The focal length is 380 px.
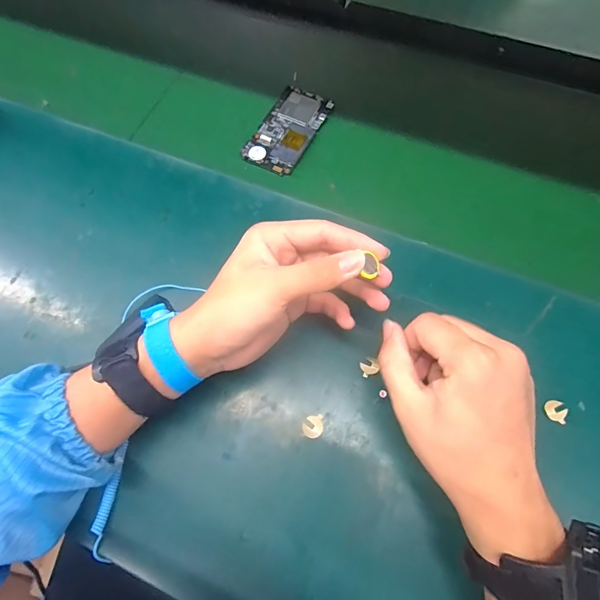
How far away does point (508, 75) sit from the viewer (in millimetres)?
663

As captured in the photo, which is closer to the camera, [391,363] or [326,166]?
[391,363]

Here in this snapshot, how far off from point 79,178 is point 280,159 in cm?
22.3

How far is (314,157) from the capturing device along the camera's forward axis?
44.1 cm

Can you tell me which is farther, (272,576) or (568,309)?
(568,309)

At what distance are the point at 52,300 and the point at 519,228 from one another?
48.9 centimetres

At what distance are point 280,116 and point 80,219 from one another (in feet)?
0.842

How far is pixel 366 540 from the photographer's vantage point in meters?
0.300

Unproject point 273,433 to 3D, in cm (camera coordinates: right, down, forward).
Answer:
(-2.2, 11.4, 32.6)

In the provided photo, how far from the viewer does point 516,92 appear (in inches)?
26.19

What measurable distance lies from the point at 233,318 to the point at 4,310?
0.273 metres

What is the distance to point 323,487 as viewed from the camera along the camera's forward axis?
314 millimetres

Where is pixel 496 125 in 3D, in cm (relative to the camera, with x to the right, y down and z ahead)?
(36.3, -32.2, 70.4)

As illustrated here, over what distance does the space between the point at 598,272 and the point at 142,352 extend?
42.8 cm

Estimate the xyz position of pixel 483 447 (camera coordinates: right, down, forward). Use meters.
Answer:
(0.108, 0.087, 0.225)

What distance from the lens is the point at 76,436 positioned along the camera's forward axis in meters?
0.267

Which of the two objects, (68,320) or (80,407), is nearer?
(80,407)

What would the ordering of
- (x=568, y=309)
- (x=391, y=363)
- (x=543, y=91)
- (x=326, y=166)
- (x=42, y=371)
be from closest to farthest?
(x=391, y=363)
(x=42, y=371)
(x=568, y=309)
(x=326, y=166)
(x=543, y=91)

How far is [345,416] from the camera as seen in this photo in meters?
0.329

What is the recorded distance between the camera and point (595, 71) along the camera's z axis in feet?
1.927

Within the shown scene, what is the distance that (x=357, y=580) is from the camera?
11.44 inches

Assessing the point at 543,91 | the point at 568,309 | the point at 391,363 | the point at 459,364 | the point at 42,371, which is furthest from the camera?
the point at 543,91

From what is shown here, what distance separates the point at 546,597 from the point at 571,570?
23mm
